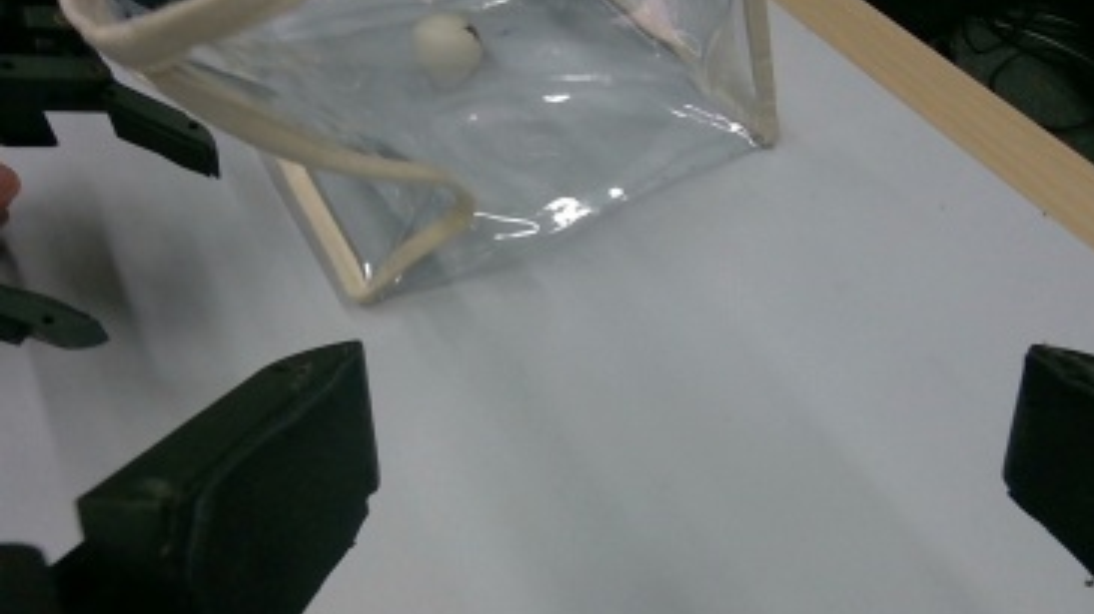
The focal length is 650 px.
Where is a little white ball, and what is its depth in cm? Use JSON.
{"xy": [448, 49], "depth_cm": 40.3}
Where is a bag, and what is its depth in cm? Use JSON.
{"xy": [475, 103], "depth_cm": 38.1}
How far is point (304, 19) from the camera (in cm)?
40.1
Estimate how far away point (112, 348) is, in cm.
27.5
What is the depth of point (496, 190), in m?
0.343
